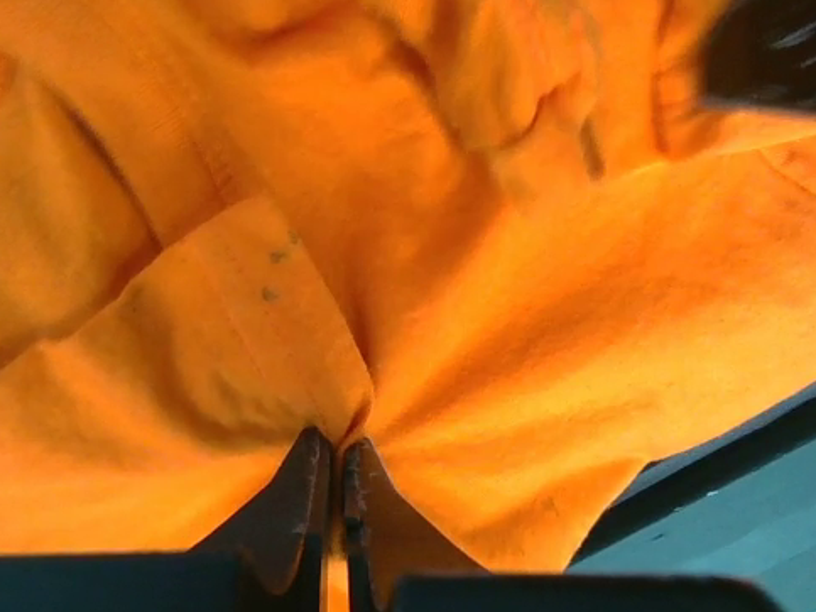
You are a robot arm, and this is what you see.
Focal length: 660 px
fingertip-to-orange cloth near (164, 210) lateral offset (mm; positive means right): -36
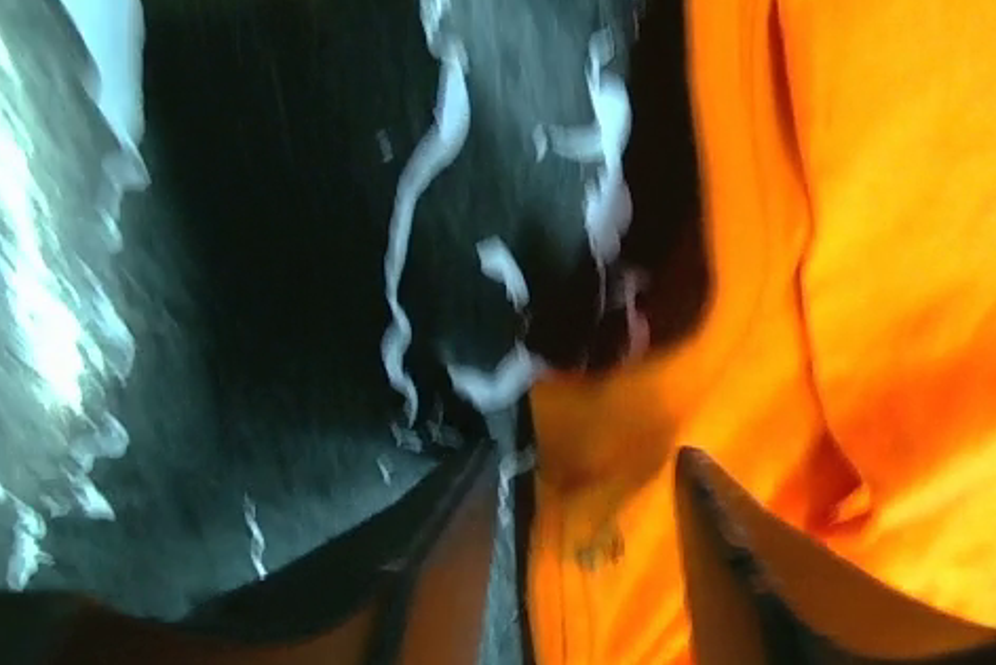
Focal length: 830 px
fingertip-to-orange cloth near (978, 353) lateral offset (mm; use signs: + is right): +83
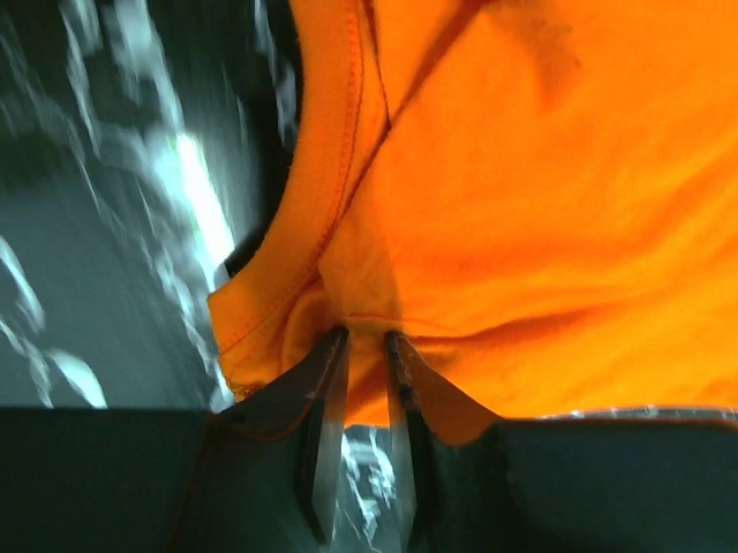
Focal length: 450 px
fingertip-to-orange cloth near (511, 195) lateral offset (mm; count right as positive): +42
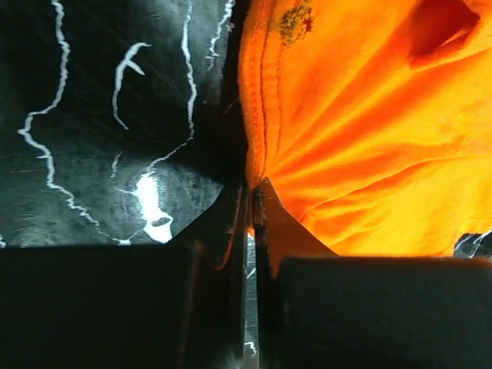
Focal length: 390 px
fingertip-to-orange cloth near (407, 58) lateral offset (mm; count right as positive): +59
